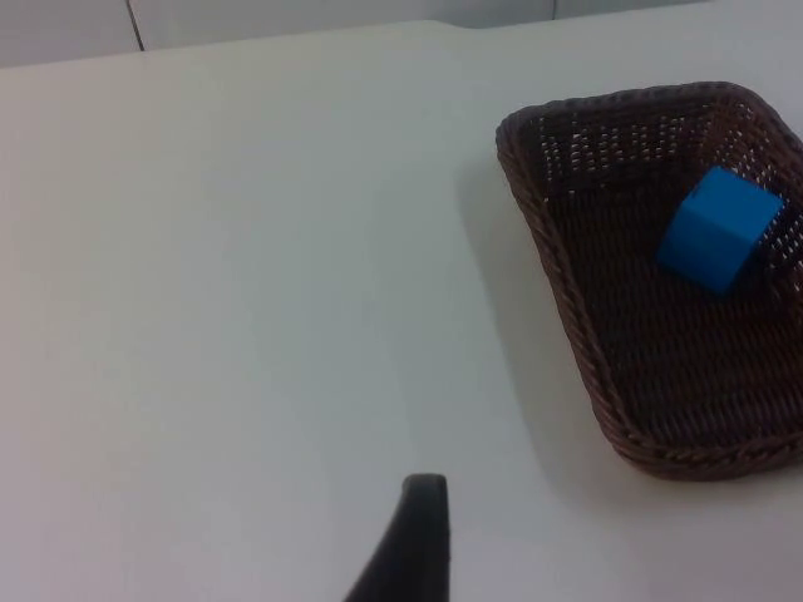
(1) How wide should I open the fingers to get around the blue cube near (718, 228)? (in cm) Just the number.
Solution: 5.0
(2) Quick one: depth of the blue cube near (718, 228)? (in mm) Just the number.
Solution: 468
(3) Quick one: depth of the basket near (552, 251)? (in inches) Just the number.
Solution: 17.9
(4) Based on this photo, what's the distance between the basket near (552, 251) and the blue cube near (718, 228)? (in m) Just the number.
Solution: 0.104
